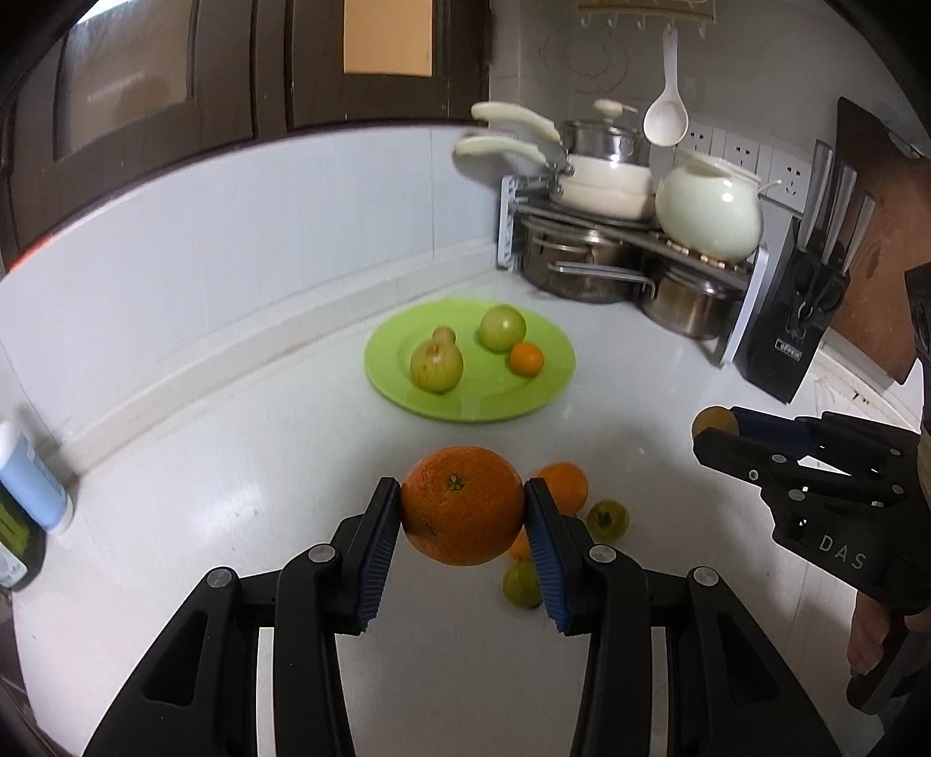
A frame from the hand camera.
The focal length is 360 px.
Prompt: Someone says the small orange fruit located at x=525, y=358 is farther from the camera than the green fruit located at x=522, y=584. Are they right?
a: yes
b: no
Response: a

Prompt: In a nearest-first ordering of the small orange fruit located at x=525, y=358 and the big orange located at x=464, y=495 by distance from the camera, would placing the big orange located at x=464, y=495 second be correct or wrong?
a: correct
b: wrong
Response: b

